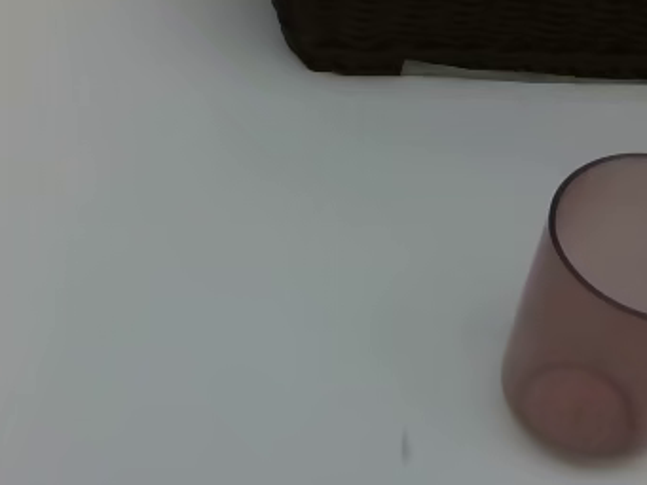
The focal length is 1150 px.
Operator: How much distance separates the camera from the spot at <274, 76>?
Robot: 56.8 cm
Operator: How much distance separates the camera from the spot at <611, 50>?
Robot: 55.1 cm
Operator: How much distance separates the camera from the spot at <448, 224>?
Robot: 51.3 cm
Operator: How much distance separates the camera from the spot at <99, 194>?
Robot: 50.9 cm
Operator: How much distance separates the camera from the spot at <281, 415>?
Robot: 44.0 cm
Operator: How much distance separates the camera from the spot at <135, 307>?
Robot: 46.9 cm
